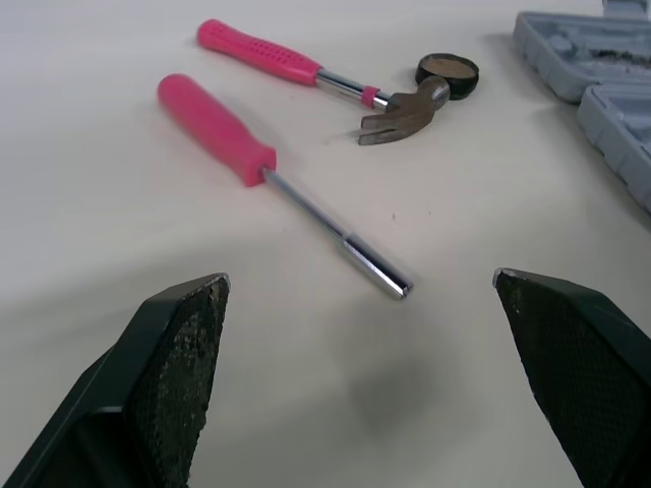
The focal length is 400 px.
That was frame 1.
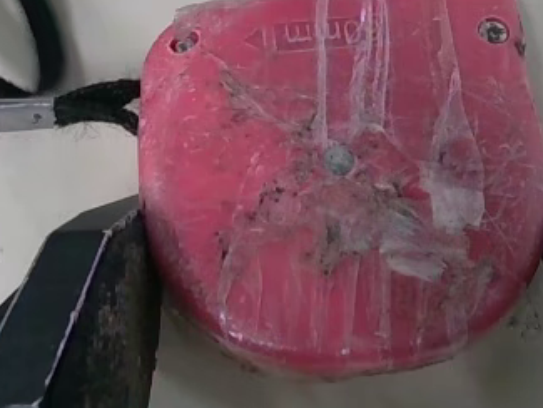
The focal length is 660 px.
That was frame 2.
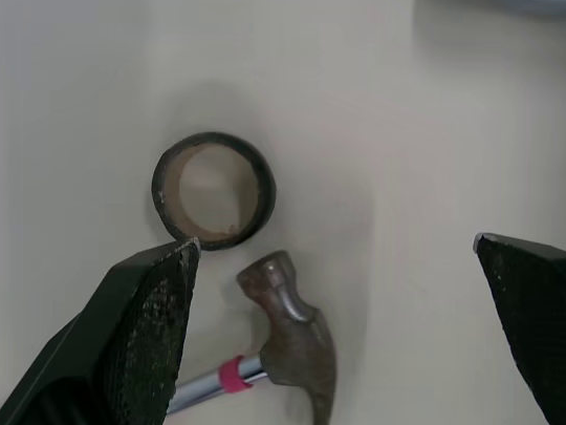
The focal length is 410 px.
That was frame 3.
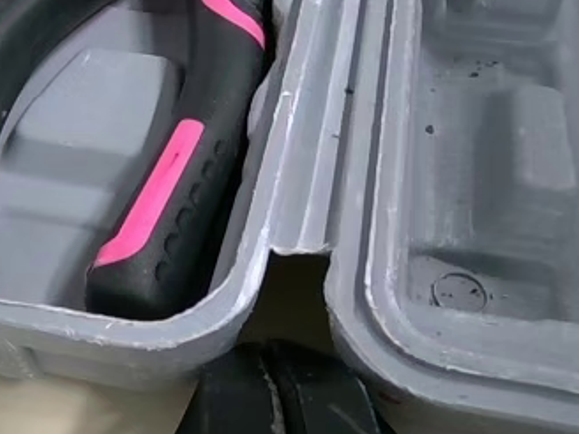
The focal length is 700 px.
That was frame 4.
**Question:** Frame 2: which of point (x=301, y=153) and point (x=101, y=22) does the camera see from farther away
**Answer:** Point (x=101, y=22)

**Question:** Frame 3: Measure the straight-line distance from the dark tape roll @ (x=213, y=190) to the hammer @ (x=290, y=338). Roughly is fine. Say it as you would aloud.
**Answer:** Six centimetres

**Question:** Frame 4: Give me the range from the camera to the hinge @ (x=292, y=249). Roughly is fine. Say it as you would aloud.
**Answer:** Eight centimetres

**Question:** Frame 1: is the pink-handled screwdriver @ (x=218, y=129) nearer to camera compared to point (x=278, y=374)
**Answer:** No

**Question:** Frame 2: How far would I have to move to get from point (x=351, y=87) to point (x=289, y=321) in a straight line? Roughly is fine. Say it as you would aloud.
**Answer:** Three centimetres

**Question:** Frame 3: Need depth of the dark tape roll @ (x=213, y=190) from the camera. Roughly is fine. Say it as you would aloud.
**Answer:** Fourteen centimetres

